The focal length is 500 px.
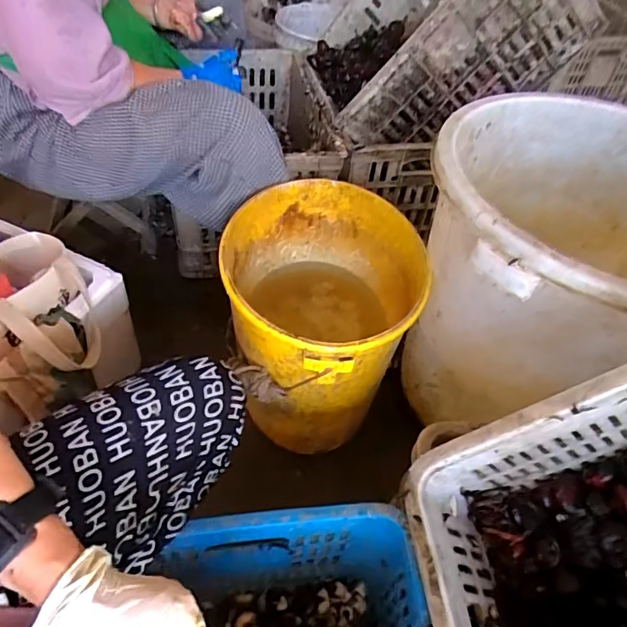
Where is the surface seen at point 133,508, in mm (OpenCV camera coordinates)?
(-160, 174, 447)

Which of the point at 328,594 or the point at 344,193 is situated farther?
the point at 344,193

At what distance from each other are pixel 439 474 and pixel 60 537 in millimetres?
328

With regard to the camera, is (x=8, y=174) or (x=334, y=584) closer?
(x=334, y=584)

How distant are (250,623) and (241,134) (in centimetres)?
65.4

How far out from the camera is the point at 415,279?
0.791 m

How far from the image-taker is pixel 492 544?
51.9 cm

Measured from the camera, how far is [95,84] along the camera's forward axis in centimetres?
73.2

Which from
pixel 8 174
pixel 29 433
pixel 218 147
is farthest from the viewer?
pixel 8 174

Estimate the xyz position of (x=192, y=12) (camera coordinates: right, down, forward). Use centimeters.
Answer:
(-22.7, -56.4, 94.2)

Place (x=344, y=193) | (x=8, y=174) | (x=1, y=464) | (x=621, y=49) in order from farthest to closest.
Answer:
(x=621, y=49) → (x=8, y=174) → (x=344, y=193) → (x=1, y=464)

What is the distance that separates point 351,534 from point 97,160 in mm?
685

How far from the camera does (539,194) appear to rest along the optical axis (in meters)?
0.822

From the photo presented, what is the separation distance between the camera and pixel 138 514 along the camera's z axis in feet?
1.471

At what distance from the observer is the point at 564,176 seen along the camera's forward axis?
802 millimetres

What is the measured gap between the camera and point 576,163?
2.587ft

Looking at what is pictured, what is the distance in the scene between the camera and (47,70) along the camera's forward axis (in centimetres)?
76.3

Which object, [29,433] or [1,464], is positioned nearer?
[1,464]

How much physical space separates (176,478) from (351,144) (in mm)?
668

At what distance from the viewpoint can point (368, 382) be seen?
0.718 m

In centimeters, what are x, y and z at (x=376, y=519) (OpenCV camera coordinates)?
(6.5, 21.2, 51.7)

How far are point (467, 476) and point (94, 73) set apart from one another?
28.71 inches

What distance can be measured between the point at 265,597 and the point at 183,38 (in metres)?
1.055
